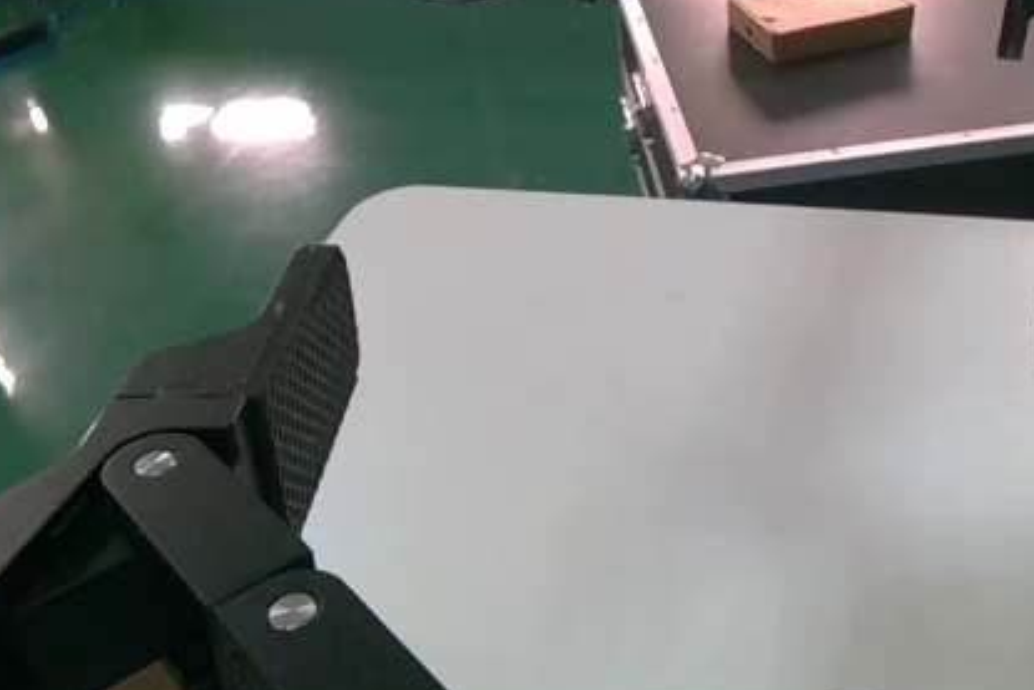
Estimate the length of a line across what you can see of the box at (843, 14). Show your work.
Actual size ≈ 25.7 cm
Opposite edges: (734, 32), (911, 3)
Size in pixels = √((911 - 734)² + (32 - 3)²) = 179 px
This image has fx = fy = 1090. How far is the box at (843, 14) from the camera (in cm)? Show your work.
Depth = focal length · actual size / size in pixels = 1090 · 25.7 / 179 = 156.5 cm
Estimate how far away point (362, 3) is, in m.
3.32
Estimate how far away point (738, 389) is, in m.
0.65
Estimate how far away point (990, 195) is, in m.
1.38
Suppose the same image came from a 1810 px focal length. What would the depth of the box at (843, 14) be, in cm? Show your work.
Depth = focal length · actual size / size in pixels = 1810 · 25.7 / 179 = 259.9 cm
